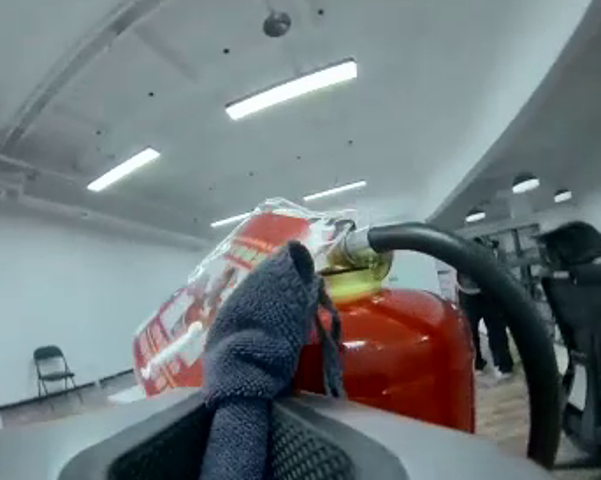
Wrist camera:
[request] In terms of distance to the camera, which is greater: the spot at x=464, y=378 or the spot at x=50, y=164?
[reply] the spot at x=50, y=164
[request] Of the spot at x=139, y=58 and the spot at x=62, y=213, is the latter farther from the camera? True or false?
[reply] true
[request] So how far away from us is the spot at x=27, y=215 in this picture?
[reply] around 267cm
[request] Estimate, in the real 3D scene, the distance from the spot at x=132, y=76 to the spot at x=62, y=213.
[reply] around 246cm
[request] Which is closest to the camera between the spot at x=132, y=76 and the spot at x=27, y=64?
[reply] the spot at x=27, y=64
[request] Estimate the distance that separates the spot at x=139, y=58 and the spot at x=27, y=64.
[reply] around 115cm
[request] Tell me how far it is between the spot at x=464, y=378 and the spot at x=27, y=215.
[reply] around 484cm
